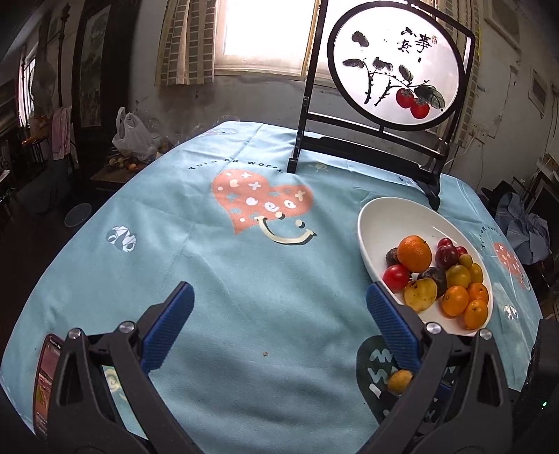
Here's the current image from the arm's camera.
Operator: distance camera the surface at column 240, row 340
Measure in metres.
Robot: Its depth is about 0.165 m.
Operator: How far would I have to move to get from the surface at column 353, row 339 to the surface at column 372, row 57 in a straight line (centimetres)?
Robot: Best guess: 48.3 cm.
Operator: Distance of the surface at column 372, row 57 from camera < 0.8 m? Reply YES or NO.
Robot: YES.
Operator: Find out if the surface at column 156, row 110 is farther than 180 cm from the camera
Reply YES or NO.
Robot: NO.
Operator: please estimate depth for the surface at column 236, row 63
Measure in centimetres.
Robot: That's 87.3 cm.
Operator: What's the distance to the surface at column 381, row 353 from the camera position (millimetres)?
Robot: Depth: 163 mm.
